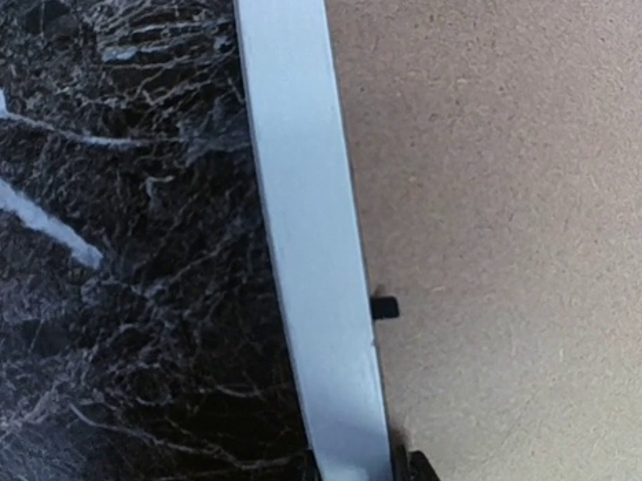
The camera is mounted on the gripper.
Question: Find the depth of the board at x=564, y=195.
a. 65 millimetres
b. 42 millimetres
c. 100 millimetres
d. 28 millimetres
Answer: c.

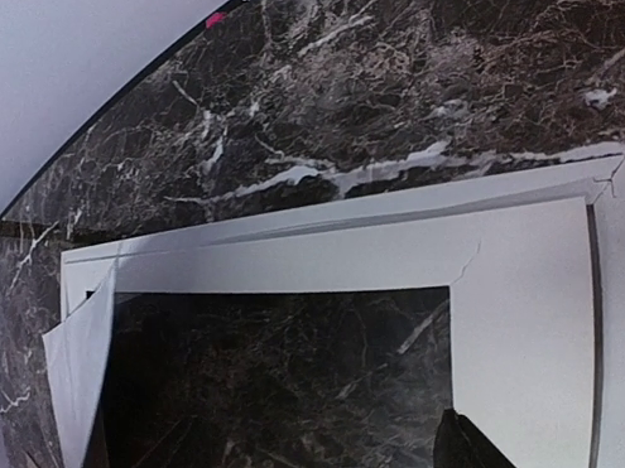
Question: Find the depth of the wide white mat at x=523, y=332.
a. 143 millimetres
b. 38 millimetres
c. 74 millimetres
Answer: a.

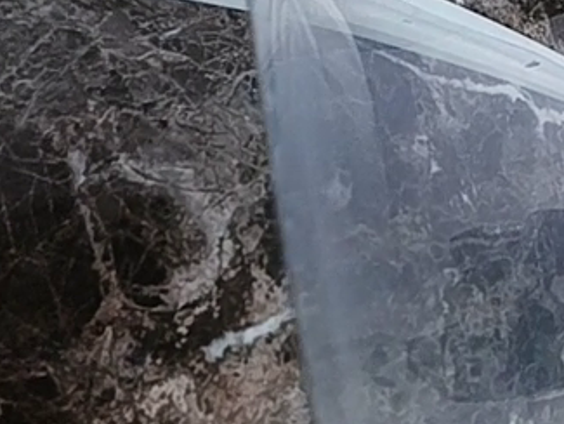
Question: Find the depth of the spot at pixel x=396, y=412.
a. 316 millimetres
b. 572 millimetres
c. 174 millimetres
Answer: c.

